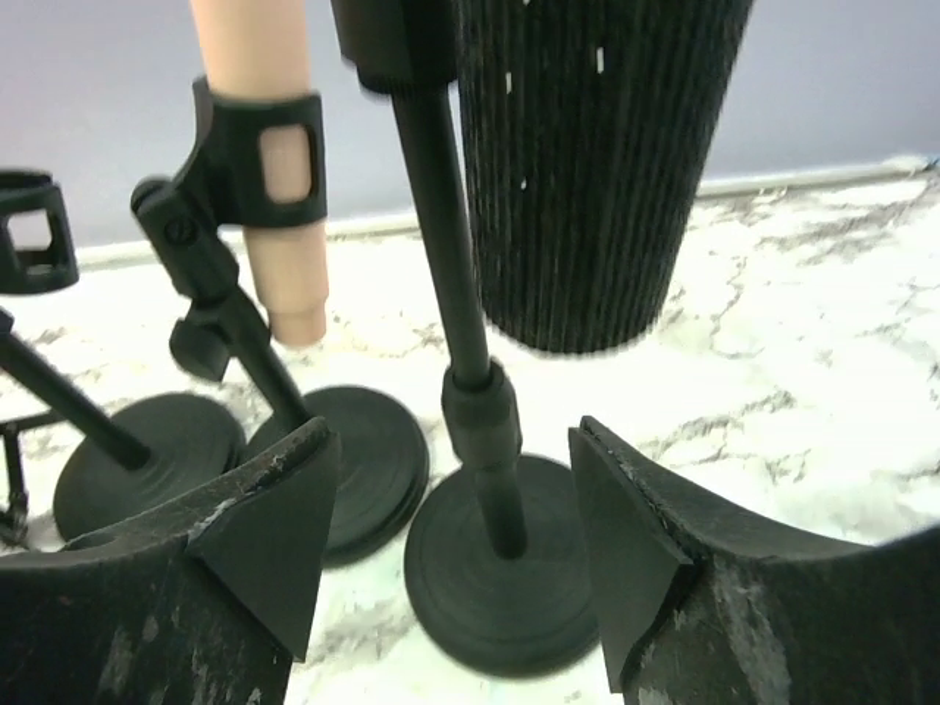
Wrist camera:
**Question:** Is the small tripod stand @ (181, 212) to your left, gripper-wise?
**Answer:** Yes.

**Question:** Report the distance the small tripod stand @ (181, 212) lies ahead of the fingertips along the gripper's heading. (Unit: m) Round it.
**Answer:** 0.08 metres.

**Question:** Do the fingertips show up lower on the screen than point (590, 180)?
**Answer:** Yes.

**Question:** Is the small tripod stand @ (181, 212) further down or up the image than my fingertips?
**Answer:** Up.

